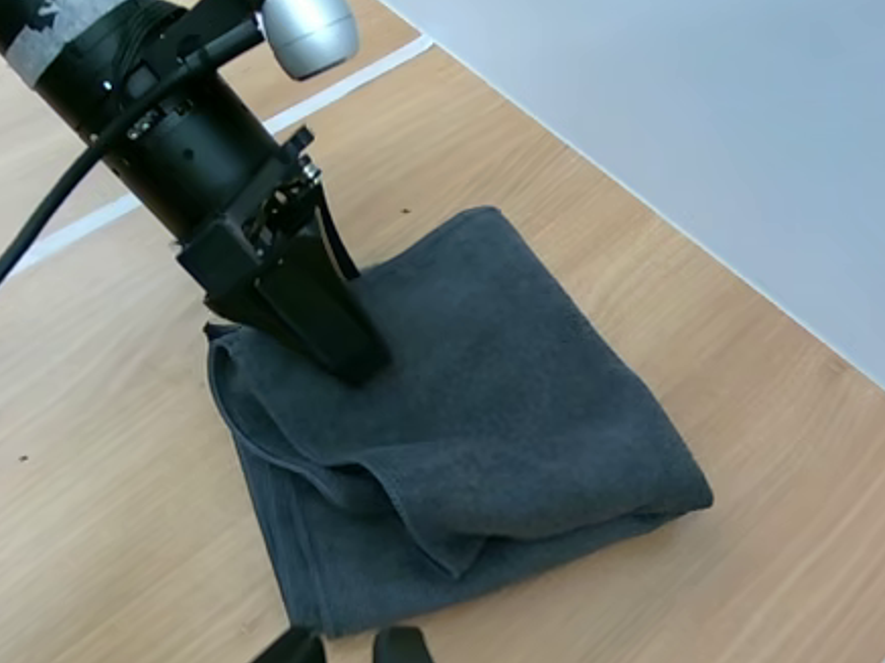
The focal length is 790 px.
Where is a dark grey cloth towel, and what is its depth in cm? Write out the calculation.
Position in the image: (506, 451)
Edges: (250, 486), (611, 351)
Size in the image = √((611 − 250)² + (486 − 351)²) = 385 px
Actual size ≈ 17.8 cm
Depth = focal length × actual size ÷ size in the image = 790 × 17.8 ÷ 385 = 36.5 cm
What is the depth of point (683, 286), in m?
0.443
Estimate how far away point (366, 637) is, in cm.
33.8
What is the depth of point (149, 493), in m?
0.361
